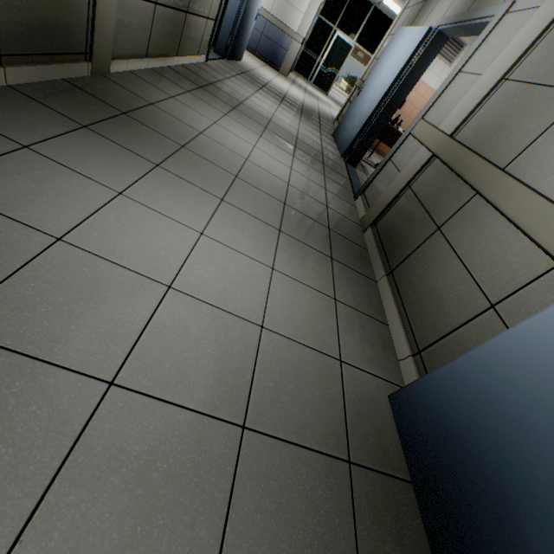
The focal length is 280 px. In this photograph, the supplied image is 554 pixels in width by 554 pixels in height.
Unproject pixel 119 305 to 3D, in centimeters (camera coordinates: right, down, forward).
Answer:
(-65, 12, 115)

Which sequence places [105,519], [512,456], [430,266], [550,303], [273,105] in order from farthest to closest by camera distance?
[273,105] → [430,266] → [550,303] → [512,456] → [105,519]

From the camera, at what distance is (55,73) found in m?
2.05

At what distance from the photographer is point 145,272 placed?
1320mm

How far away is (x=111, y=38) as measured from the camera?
2.43 m

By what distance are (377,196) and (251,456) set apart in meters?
3.01

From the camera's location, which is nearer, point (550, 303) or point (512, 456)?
point (512, 456)

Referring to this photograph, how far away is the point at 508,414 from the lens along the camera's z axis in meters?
1.01

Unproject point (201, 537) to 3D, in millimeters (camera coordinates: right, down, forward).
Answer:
(-219, 754, 800)

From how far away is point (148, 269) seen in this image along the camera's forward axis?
52.7 inches

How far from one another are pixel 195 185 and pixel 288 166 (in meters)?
1.66

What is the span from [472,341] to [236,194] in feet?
6.17

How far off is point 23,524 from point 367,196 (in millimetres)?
3690

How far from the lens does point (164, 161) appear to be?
206cm

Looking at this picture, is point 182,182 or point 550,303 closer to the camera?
point 550,303

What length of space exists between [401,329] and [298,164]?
8.44ft

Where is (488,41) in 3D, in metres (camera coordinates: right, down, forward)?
(1.96, -2.18, 2.56)

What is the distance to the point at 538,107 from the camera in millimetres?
1733

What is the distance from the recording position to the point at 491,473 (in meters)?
0.99

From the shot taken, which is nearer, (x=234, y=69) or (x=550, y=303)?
(x=550, y=303)

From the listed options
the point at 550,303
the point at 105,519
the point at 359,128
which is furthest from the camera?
the point at 359,128

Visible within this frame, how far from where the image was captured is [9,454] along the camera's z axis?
0.73 meters

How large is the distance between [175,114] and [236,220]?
5.15ft
